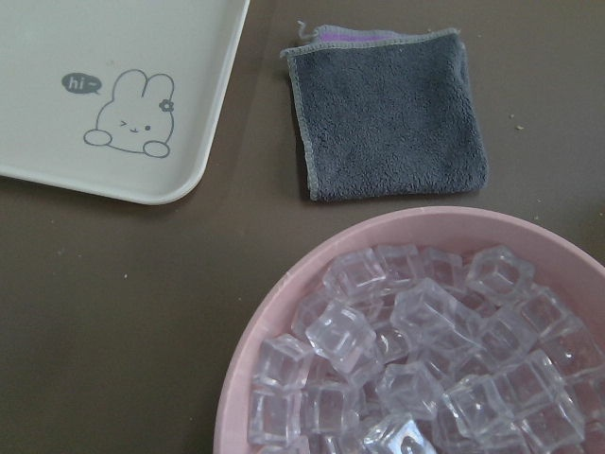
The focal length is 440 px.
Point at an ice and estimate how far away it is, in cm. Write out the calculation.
Position in the image: (285, 358)
Opposite edges: (278, 388), (290, 334)
Size in the image = √((290 - 278)² + (388 - 334)²) = 55 px
Physical size ≈ 2.6 cm
Depth = focal length · physical size / size in the image = 440 · 2.6 / 55 = 20.8 cm
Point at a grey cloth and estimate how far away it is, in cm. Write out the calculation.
Position in the image: (388, 123)
Opposite edges: (300, 127), (469, 94)
Size in the image = √((469 - 300)² + (127 - 94)²) = 172 px
Physical size ≈ 12.0 cm
Depth = focal length · physical size / size in the image = 440 · 12.0 / 172 = 30.7 cm
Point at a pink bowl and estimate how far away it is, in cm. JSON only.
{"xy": [460, 231], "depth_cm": 21.1}
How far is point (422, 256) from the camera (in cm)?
22.7
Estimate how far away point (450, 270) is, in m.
0.230
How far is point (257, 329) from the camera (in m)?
0.193
